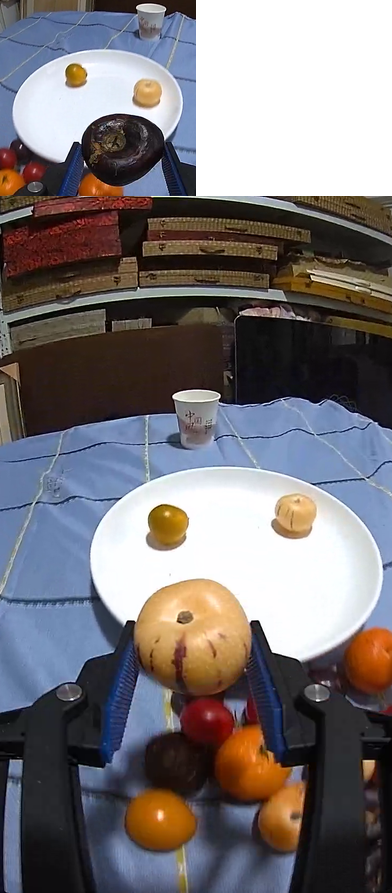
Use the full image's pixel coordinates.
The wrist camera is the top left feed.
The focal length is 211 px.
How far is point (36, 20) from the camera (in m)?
0.659
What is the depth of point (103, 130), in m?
0.117
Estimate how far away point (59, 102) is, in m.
0.337
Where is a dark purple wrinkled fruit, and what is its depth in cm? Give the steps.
Location: (122, 149)
Opposite edges: (86, 165), (159, 128)
Span in the image = √((159 - 86)² + (165 - 128)²) = 82 px
Real span ≈ 4.6 cm
Depth = focal length × real span / span in the image = 211 × 4.6 / 82 = 11.8 cm
